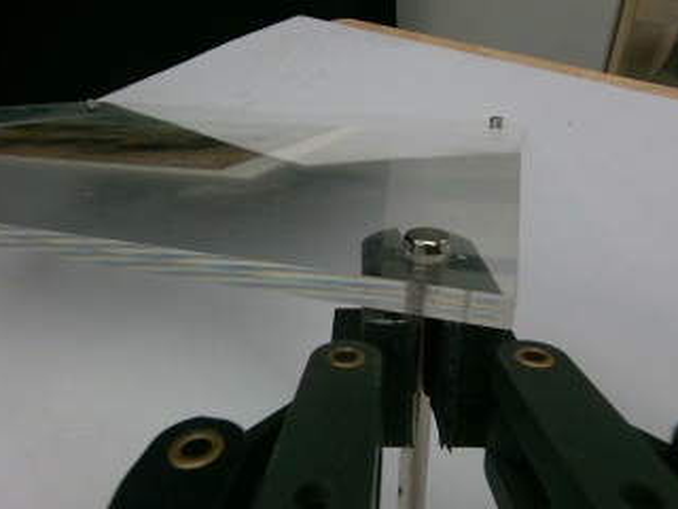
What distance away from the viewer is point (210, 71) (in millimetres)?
410

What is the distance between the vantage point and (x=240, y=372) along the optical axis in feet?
0.59

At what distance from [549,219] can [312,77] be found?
23.5 cm

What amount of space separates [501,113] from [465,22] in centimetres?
119.1

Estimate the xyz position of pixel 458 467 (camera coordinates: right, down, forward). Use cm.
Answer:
(3.7, 6.5, 13.7)

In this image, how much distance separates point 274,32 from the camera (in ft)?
1.52

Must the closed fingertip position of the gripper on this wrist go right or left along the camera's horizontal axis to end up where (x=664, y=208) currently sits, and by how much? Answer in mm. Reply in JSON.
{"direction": "right", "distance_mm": 139}

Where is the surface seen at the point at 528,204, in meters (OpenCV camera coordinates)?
(0.095, -0.025, 0.225)

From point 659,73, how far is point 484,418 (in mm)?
1781

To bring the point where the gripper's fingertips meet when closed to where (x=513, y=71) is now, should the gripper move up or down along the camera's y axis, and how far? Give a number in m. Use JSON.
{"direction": "up", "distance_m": 0.144}

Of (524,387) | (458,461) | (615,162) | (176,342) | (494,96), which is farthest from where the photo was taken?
(494,96)

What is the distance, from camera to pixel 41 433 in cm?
17.4

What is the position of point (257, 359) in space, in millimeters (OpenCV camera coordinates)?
(-31, 41, 183)

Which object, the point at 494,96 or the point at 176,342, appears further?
the point at 494,96

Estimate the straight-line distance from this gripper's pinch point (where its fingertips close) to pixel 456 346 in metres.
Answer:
0.04

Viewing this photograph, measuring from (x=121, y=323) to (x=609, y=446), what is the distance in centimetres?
20.1

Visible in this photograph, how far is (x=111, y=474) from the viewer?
6.24 inches

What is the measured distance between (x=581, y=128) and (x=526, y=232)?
105mm

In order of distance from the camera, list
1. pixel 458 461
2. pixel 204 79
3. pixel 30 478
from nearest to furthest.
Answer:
pixel 458 461, pixel 30 478, pixel 204 79

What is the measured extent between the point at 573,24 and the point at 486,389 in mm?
1349

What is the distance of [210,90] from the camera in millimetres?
379

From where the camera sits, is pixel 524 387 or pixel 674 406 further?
pixel 674 406

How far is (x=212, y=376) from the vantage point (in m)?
0.18

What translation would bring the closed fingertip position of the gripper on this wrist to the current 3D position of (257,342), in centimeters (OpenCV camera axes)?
(-5.0, 2.9, 7.7)

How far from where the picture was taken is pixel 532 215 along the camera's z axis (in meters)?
0.22

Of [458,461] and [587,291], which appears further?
[587,291]

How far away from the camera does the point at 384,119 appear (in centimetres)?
30.7
